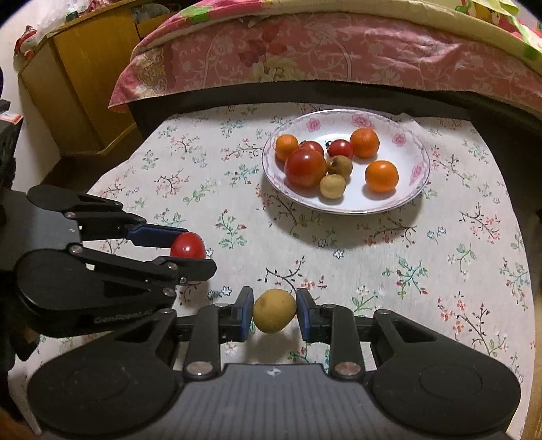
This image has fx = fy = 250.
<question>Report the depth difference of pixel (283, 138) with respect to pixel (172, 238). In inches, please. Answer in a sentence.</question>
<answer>My estimate is 2.6 inches.</answer>
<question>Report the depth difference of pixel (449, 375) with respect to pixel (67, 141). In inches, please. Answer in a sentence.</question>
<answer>My estimate is -28.0 inches.</answer>
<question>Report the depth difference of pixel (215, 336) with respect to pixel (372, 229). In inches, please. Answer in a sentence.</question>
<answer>My estimate is -6.0 inches.</answer>
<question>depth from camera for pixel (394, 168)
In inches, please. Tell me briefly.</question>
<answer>Depth: 8.7 inches.</answer>
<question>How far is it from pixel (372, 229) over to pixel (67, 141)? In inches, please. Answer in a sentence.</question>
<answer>It's about 46.5 inches.</answer>
